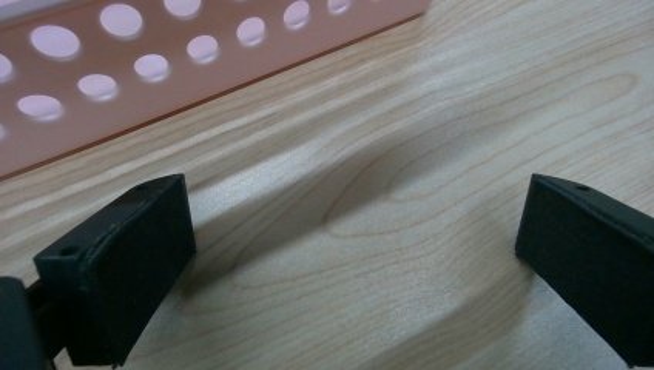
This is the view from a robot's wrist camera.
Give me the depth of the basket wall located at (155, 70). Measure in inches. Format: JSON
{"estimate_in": 3.7}
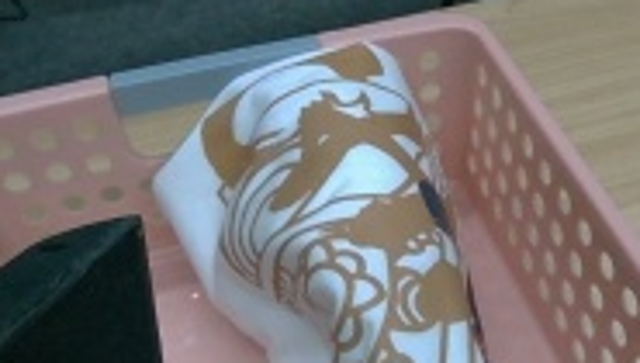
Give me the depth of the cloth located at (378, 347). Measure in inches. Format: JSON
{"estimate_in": 7.3}
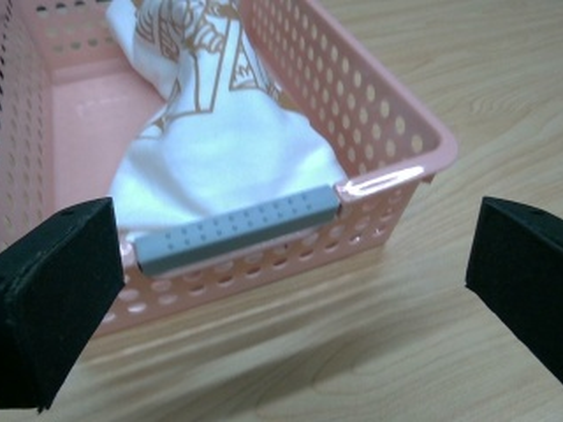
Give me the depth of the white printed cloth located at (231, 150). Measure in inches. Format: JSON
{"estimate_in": 8.1}
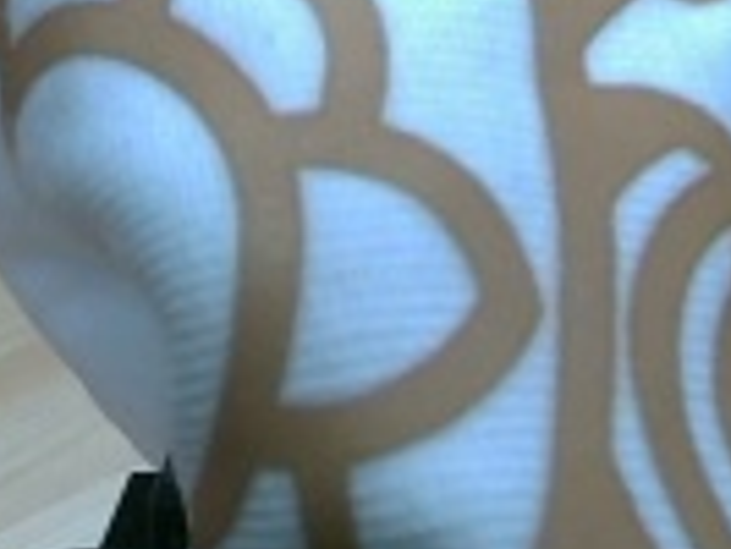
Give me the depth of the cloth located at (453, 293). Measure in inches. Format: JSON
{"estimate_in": 2.3}
